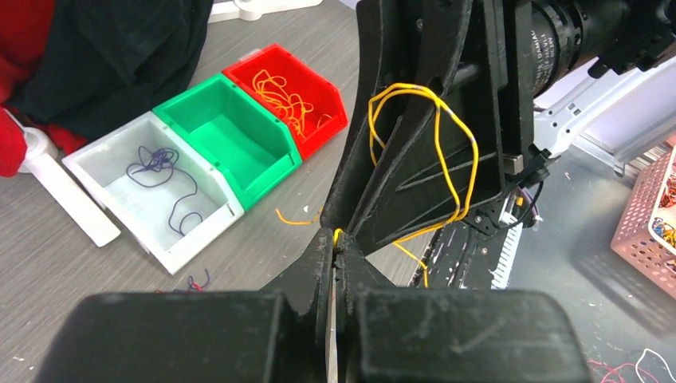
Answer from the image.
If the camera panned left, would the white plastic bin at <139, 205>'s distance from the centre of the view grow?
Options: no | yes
no
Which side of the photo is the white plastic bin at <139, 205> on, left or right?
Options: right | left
left
